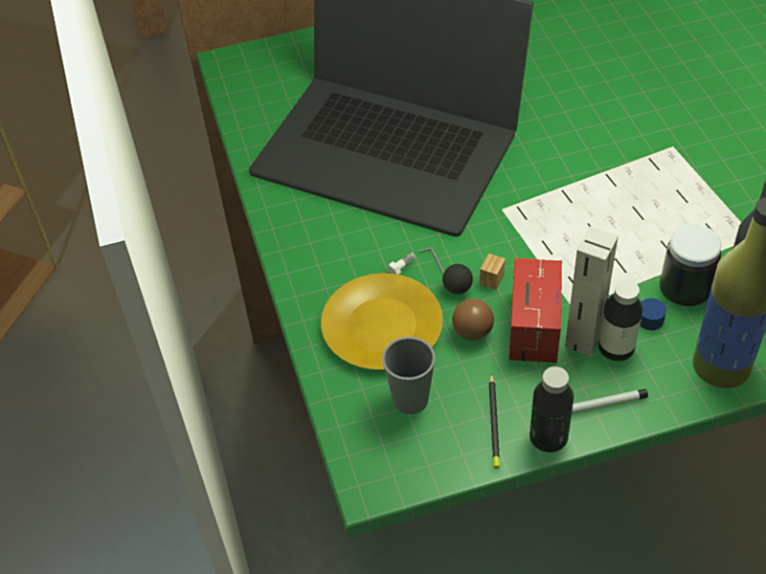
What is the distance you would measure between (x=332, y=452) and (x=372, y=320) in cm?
21.2

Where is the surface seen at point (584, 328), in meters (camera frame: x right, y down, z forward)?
(0.262, 0.054, 1.514)

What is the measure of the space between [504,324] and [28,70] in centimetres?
217.1

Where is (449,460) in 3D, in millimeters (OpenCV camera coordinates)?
(83, 218, 1460)

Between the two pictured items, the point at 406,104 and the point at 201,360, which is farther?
the point at 201,360

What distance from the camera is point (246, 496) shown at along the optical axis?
238.8 centimetres

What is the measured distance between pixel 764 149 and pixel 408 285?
608 mm

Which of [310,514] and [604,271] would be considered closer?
[604,271]

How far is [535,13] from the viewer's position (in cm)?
202.2

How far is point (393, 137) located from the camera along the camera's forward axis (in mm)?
1822

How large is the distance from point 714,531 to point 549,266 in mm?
990

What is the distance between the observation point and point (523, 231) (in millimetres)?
1699

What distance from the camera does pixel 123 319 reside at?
106.39 inches

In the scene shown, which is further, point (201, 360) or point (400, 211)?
point (201, 360)

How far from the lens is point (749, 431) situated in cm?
243.0

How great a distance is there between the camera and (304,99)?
1.89 m

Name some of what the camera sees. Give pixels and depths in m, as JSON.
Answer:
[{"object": "block", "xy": [492, 272], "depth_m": 1.608}, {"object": "pencil", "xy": [494, 423], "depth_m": 1.483}]

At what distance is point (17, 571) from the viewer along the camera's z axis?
2.31 meters
